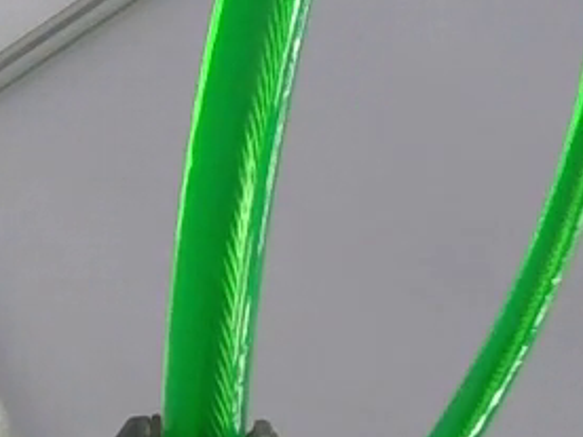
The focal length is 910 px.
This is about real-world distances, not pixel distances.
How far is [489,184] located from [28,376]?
0.51m

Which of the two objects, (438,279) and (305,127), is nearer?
(438,279)

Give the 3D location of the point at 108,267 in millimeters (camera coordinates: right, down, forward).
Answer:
(-193, 52, 944)

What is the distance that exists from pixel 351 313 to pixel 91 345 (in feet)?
0.89

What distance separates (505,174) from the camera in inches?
35.04

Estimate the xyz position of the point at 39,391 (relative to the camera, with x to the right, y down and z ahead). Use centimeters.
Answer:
(-26.6, 18.2, 92.5)

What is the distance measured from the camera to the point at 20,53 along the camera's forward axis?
99.6cm

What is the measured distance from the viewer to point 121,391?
90.9 centimetres

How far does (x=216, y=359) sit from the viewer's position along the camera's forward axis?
0.11 m

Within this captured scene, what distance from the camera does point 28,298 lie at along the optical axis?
953 millimetres

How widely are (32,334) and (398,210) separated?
401 mm

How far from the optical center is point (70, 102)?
3.266ft

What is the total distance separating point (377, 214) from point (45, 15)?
1.359 ft

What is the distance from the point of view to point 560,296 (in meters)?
0.85

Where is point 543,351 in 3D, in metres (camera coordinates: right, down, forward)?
(0.228, 0.123, 0.840)

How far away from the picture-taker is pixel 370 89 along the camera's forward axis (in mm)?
934

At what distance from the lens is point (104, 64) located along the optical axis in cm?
99.7

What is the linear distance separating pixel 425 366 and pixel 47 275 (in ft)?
1.33

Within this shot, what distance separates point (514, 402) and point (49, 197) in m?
0.52
